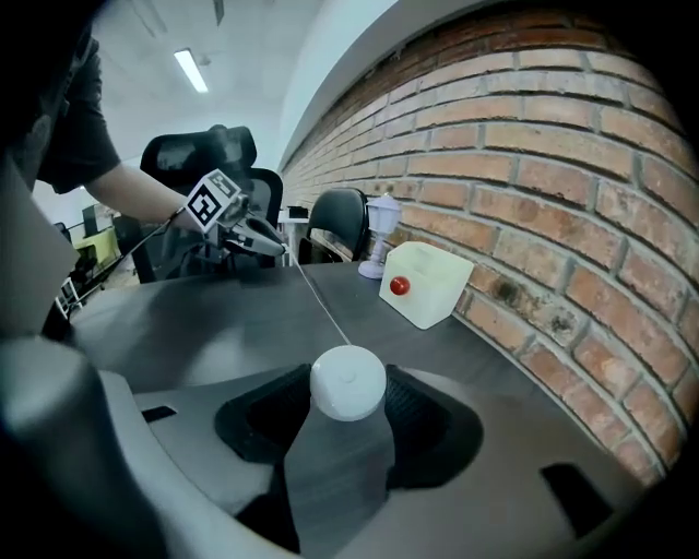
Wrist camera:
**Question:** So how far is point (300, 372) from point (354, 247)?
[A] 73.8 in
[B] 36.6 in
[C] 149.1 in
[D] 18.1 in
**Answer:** D

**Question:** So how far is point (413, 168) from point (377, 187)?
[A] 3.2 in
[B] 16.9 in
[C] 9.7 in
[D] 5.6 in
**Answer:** D

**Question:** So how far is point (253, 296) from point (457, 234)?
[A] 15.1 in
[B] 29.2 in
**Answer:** A

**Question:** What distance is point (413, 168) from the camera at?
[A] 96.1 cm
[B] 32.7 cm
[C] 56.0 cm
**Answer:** B

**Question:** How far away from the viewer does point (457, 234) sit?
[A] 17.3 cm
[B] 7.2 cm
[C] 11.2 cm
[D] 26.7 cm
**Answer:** D

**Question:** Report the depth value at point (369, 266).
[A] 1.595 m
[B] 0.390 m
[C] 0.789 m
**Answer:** B

